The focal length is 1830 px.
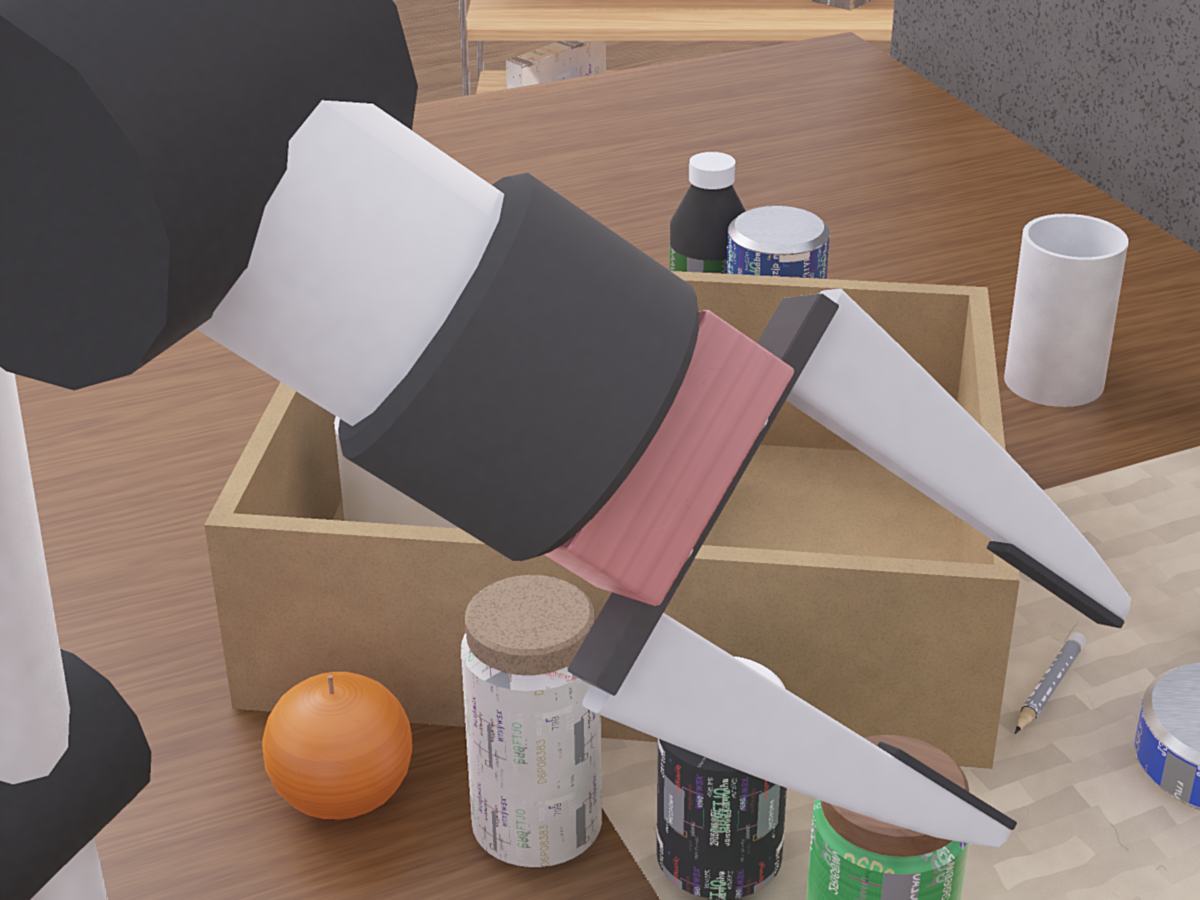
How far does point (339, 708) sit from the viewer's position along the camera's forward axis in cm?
87.7

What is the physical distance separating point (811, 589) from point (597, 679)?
19.28 inches

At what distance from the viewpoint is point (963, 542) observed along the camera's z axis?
1049 mm

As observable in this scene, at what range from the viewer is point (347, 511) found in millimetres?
1040

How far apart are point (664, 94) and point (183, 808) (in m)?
0.977

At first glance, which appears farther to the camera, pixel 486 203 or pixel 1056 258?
pixel 1056 258

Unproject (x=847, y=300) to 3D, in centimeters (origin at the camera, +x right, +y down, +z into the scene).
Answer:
(5.8, -3.5, 42.9)

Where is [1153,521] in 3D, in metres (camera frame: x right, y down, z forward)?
(0.338, 0.044, 1.117)

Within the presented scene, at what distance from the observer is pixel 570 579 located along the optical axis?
35.51 inches

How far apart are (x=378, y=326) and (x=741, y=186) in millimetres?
1185

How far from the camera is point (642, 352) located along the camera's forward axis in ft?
1.256

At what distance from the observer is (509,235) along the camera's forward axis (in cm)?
37.6

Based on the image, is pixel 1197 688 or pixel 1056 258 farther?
pixel 1056 258

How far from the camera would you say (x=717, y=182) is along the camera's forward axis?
1.206 metres

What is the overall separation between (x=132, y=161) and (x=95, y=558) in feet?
2.633

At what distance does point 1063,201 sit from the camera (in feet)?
4.925

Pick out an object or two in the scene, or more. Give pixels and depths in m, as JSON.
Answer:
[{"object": "mug", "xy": [1065, 309], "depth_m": 1.192}, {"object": "pen", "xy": [1050, 680], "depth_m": 0.978}]

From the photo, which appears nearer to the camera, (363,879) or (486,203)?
(486,203)
